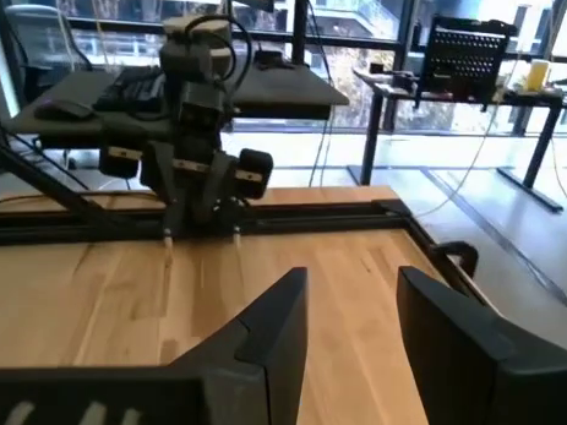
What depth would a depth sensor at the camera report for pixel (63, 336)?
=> 18.6 in.
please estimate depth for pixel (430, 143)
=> 148.2 in.
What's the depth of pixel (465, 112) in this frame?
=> 149.5 in.
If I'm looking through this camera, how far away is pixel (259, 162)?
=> 19.0 in.
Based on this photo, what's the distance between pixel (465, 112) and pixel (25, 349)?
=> 161.8 in.
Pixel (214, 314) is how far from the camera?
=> 20.3 in.
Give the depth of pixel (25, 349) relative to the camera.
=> 18.0 in.
